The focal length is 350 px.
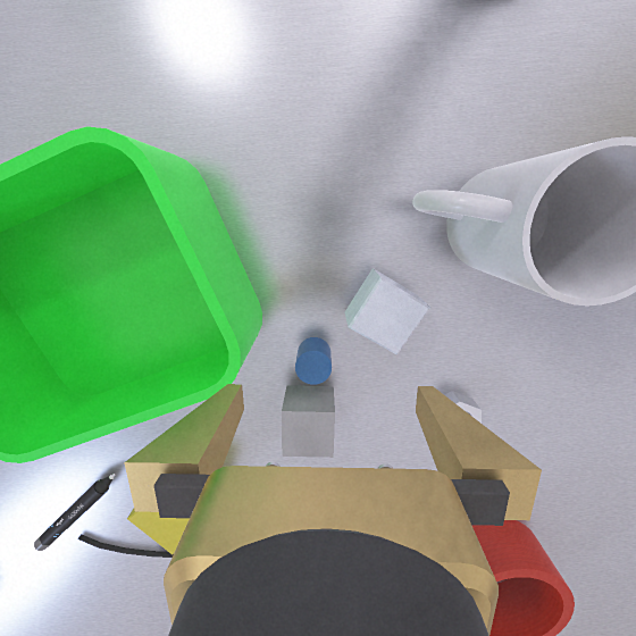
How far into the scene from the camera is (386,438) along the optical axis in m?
0.29

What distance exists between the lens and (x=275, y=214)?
0.778 feet

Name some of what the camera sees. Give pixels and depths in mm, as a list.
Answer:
- cylinder (314, 360): 240 mm
- bin (111, 292): 252 mm
- cube (308, 421): 242 mm
- mug (563, 227): 216 mm
- block (385, 311): 217 mm
- marker (73, 513): 299 mm

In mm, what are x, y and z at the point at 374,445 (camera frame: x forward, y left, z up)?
(291, -47, -107)

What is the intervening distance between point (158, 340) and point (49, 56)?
188mm

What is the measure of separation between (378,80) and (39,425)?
315 millimetres

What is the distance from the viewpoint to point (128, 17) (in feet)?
0.67

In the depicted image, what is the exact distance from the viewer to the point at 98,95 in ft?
0.71

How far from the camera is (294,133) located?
8.76 inches

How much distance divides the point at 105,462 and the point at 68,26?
0.31 meters

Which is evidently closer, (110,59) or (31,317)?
(110,59)

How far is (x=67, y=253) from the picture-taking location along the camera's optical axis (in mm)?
244

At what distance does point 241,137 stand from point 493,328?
0.22 metres

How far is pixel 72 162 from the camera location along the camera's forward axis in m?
0.18

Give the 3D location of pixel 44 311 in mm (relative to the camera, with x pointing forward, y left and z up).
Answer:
(256, 201, 5)

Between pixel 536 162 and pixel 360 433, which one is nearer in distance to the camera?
pixel 536 162

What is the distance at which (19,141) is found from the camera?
226mm

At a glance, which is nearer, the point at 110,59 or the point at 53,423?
the point at 110,59
